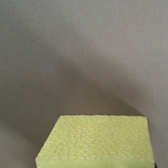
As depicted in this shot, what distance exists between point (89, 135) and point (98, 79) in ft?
0.137

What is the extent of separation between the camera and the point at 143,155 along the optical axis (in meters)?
0.122

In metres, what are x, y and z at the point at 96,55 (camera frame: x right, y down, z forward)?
(0.009, -0.018, 0.168)

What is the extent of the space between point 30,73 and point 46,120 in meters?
0.034

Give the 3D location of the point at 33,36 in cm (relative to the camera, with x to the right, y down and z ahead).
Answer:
(-3.2, -3.1, 17.1)

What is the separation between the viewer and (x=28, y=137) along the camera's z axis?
0.191 metres

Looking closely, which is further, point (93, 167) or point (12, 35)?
point (12, 35)

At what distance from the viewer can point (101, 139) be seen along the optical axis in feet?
0.460

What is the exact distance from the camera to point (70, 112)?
0.593 ft

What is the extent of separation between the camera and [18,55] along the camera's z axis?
176mm

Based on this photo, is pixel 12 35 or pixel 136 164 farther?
pixel 12 35

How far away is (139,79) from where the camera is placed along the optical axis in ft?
0.548

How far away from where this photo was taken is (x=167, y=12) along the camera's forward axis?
0.504 feet

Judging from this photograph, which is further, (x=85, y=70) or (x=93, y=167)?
(x=85, y=70)

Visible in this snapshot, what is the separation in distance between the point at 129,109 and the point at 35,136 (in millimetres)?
70

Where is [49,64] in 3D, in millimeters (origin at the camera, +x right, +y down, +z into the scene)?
(-22, -13, 174)

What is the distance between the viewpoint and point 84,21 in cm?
16.3

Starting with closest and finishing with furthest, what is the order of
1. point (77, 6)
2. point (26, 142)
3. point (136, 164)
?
point (136, 164) → point (77, 6) → point (26, 142)

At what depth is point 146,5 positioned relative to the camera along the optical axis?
6.09 inches

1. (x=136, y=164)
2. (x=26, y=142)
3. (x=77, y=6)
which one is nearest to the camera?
(x=136, y=164)

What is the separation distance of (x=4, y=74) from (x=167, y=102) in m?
0.111
